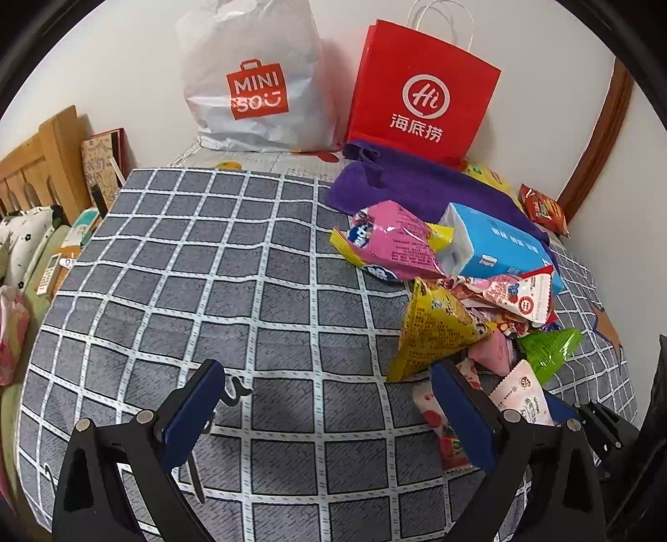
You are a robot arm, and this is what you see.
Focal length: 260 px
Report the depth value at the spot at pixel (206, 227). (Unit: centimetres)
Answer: Roughly 22.8 cm.
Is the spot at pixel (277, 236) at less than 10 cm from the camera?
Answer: No.
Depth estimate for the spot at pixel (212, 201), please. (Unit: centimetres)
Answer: Roughly 25.2 cm.
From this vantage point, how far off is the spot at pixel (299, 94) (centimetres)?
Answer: Roughly 29.8 cm.
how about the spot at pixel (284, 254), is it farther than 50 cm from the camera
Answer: No.
